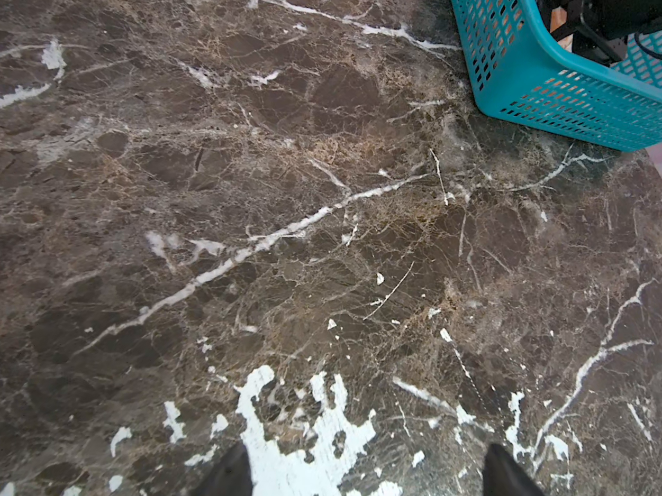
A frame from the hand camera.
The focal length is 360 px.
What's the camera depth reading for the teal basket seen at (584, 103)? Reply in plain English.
34.0 cm or so.
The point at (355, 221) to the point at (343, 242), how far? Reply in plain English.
Estimated: 2.1 cm.
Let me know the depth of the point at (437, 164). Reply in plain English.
Close to 33.1 cm.
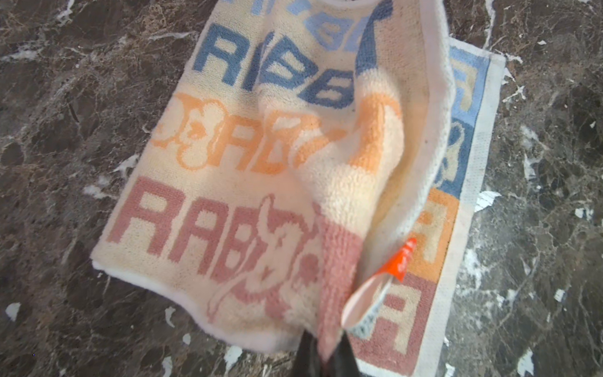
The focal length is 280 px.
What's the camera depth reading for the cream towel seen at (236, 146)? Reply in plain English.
20.4 cm or so.
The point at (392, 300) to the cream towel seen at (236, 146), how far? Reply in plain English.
Estimated: 15.1 cm.
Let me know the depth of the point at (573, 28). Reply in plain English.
Close to 23.8 cm.
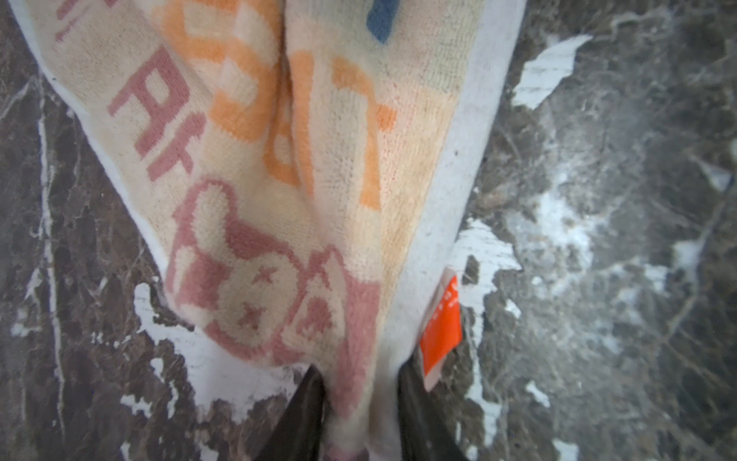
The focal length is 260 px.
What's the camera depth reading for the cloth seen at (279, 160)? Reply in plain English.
10.0 cm or so.
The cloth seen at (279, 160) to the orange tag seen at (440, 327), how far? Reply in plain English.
Estimated: 8.3 cm.
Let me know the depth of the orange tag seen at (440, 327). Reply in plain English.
Close to 9.1 cm.
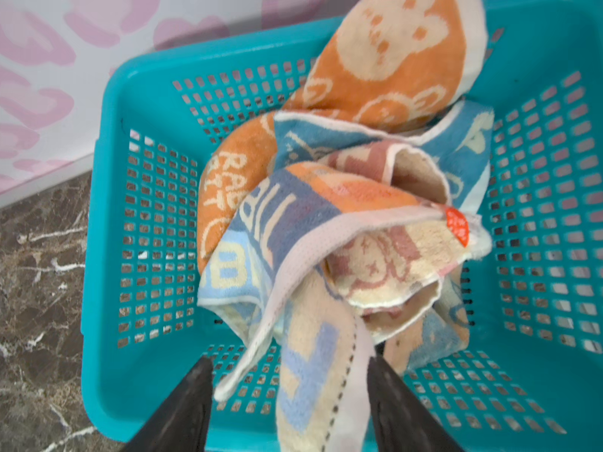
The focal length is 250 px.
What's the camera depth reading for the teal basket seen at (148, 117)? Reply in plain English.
21.7 cm or so.
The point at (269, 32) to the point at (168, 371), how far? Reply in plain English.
Estimated: 25.9 cm.
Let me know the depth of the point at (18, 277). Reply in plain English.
Close to 30.8 cm.
